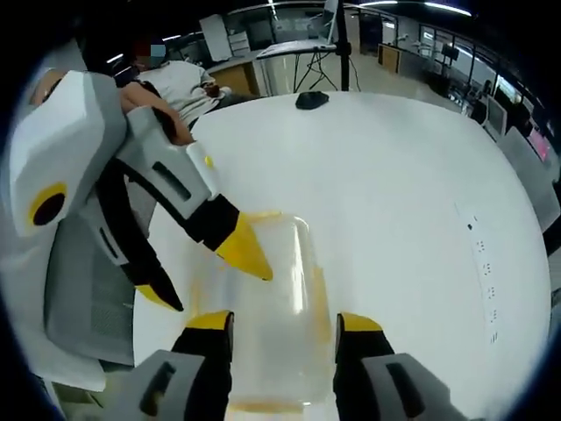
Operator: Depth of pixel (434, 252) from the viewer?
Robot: About 19.3 cm.
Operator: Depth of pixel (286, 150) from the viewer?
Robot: About 32.5 cm.
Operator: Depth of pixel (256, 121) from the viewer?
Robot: About 40.2 cm.
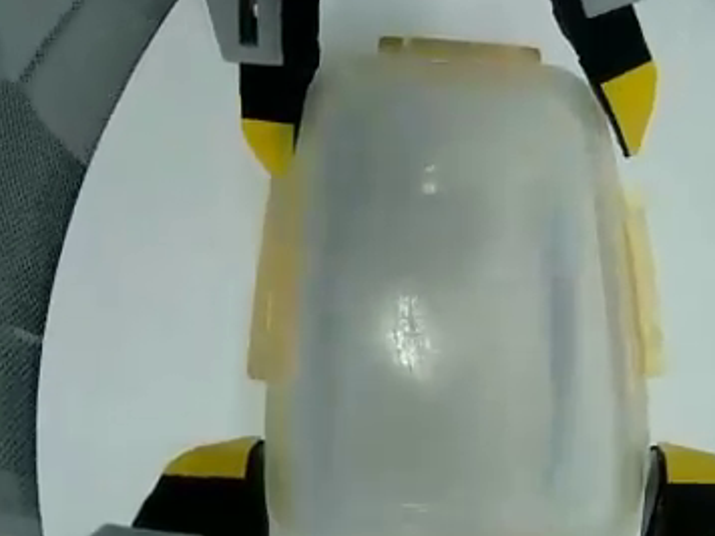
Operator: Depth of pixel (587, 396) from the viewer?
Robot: About 14.0 cm.
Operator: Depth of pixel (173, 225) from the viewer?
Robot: About 21.3 cm.
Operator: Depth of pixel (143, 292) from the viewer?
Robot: About 20.4 cm.
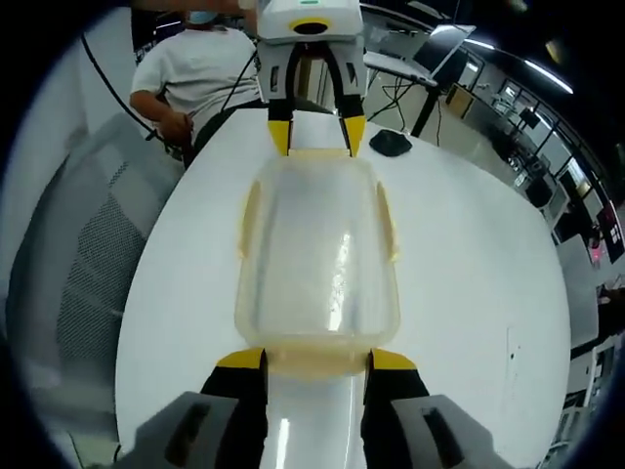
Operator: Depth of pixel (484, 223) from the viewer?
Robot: About 31.1 cm.
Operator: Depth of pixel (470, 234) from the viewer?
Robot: About 28.8 cm.
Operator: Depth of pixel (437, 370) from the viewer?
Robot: About 18.4 cm.
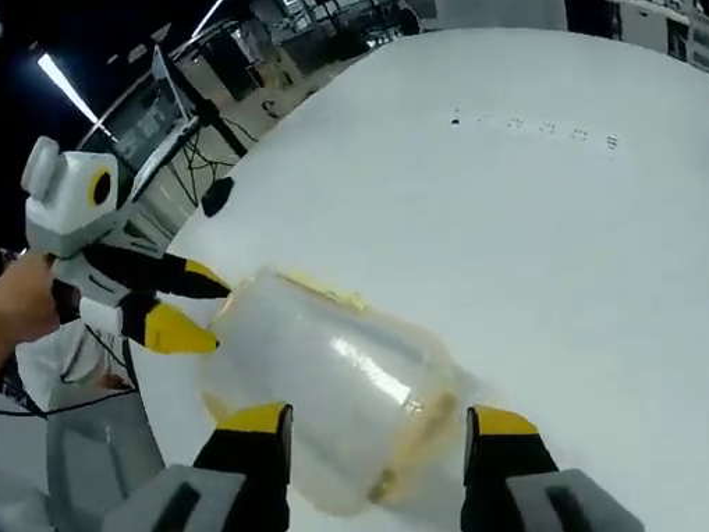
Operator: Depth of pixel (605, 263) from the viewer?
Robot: About 16.7 cm.
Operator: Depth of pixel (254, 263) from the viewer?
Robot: About 36.5 cm.
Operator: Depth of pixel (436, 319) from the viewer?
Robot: About 21.6 cm.
